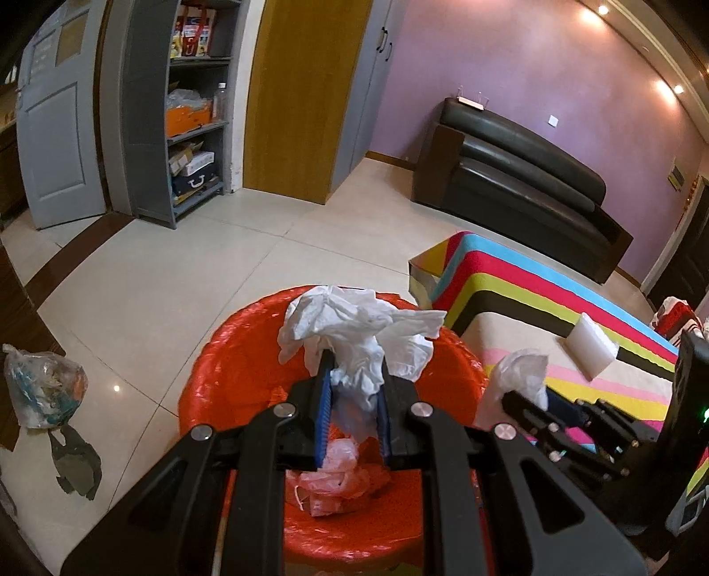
> I want to know how far the spot at (330, 116) is from the camera. In centimeters, please. Digits only.
106.8
> At which pixel can you see a crumpled white tissue, and how far away, in centimeters?
(359, 337), 10.4 centimetres
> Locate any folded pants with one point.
Not in this picture
